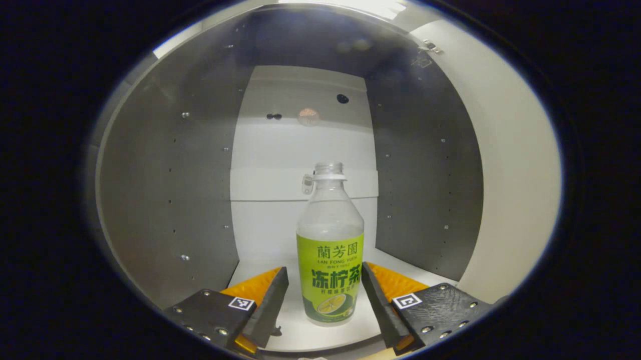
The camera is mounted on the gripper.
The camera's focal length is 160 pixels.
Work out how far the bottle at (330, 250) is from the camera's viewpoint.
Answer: Somewhere near 10.7 cm.
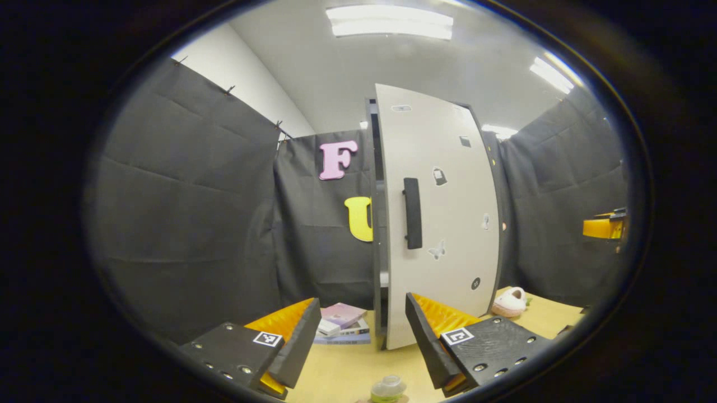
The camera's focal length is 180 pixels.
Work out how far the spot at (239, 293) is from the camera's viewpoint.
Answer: Somewhere near 68.7 cm.
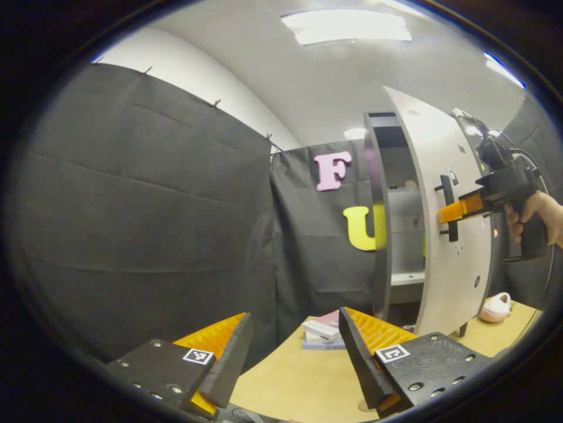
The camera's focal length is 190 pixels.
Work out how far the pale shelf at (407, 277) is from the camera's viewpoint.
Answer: Somewhere near 45.9 cm.
